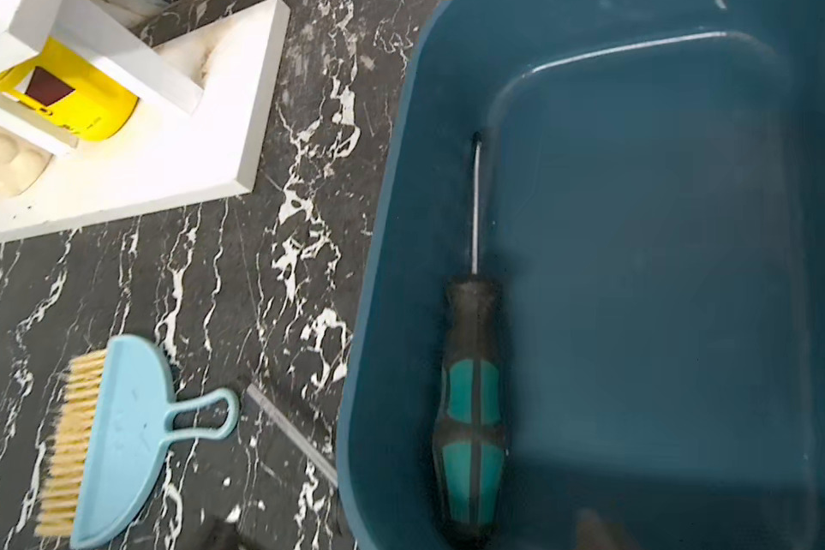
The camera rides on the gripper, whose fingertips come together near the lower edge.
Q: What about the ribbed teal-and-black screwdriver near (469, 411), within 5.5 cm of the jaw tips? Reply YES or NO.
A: NO
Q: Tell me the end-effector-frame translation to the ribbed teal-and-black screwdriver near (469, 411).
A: right 2.3 cm, then down 7.5 cm, then forward 10.8 cm
